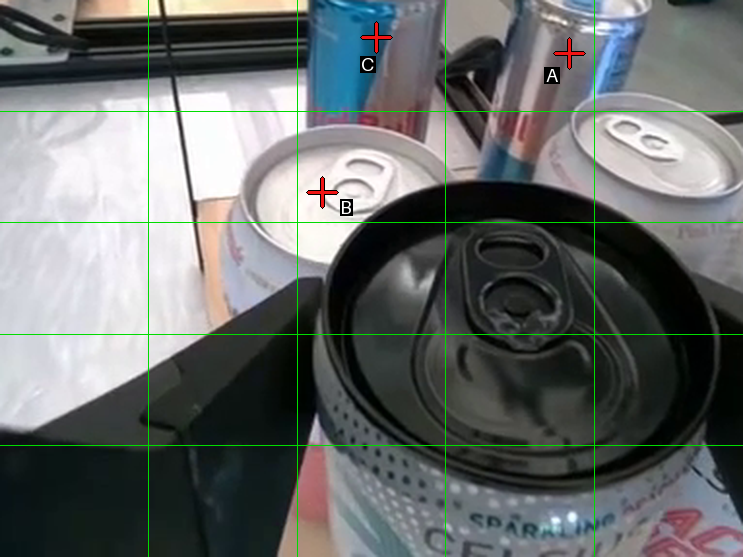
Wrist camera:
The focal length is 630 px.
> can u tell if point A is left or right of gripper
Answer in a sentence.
Horizontally, point A is offset from the gripper to the right.
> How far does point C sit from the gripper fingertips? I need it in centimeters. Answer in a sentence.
The Euclidean distance from the gripper fingertips to point C is 14.4 cm.
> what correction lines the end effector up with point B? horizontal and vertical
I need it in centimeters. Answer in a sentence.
Aligning the claw with point B in the tool frame takes 3.8 cm to the left and 0.5 cm up.
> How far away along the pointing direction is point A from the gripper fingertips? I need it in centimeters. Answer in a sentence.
Moving straight along its axis, the tool tip reaches the level of point A after 14.6 cm.
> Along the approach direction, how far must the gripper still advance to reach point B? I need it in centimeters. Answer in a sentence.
Depth-wise, along the approach, point B lies in front of the fingers by 5.0 cm.
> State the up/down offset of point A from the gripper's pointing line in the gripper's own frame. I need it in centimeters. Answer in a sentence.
The gripper's vertical error to point A, expressed in its own frame, is 2.6 cm up.
